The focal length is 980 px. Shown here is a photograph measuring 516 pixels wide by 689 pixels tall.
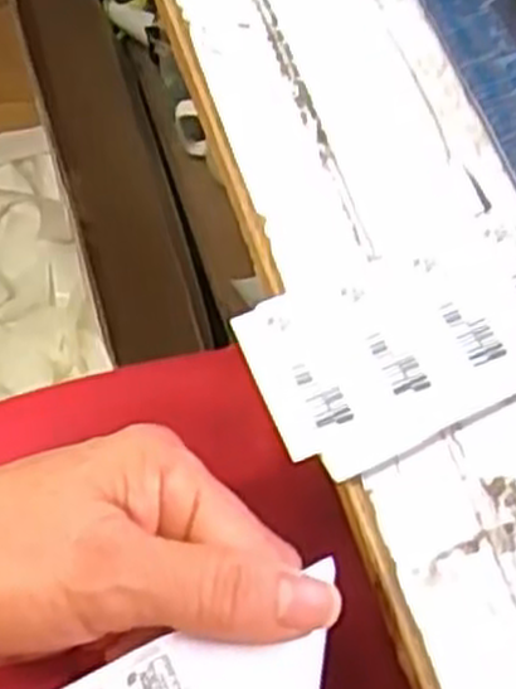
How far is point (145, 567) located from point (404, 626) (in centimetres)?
9.0

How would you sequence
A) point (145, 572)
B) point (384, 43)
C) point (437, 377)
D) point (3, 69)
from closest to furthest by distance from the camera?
point (145, 572), point (437, 377), point (384, 43), point (3, 69)

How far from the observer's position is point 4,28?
3.393ft

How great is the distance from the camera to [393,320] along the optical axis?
31.2 centimetres

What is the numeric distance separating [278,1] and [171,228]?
538 mm

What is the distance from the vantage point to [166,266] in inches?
35.74

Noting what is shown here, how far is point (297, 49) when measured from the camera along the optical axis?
14.45 inches

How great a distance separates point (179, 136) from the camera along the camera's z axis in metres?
0.985

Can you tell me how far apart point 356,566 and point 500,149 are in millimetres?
168

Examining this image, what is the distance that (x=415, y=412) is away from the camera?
301 mm

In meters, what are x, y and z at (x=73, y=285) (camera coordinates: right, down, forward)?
(-0.204, -0.066, 1.087)

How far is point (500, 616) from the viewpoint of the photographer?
0.292 meters

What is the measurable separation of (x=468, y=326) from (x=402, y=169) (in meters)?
0.068

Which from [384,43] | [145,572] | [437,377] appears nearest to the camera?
[145,572]

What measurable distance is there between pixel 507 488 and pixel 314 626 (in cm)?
8.0

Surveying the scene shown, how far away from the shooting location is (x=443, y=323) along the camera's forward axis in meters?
0.310

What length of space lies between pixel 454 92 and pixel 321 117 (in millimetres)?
50

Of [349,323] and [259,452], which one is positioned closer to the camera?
[349,323]

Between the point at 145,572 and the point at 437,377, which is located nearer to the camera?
the point at 145,572

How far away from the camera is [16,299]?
1068mm

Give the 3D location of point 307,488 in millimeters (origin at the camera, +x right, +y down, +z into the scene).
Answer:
(19, 55, 393)

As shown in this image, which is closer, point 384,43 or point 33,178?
point 384,43

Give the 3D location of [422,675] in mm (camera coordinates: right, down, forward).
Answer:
(47, 94, 292)
